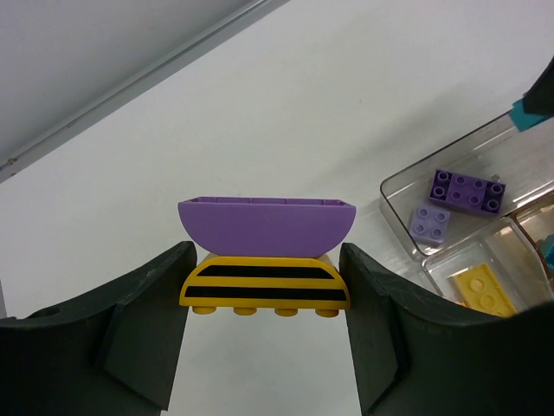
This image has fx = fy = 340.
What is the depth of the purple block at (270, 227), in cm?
12.1
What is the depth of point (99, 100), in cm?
50.5
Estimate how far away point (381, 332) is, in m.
0.087
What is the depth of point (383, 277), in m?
0.100
